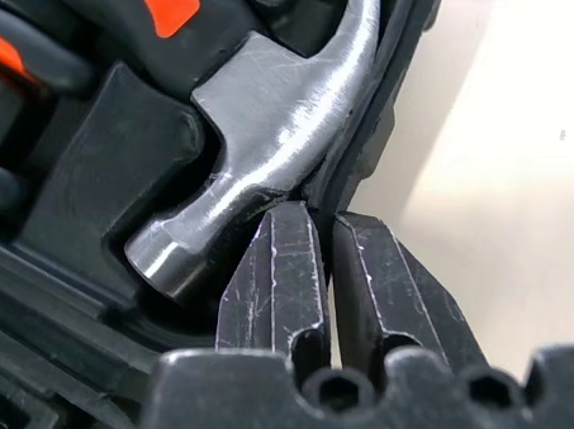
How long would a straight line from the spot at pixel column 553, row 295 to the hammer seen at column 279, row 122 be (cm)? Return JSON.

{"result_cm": 9}

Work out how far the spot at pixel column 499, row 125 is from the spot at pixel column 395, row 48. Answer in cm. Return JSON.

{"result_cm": 5}

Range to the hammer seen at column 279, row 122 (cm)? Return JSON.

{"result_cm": 10}

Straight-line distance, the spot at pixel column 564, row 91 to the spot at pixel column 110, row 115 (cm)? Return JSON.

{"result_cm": 12}

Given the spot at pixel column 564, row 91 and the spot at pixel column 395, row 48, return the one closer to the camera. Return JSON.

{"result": "spot at pixel column 395, row 48"}

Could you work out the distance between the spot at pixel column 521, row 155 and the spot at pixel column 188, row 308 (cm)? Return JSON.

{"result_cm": 10}

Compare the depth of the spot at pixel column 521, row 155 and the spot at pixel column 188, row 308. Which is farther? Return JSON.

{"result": "spot at pixel column 521, row 155"}

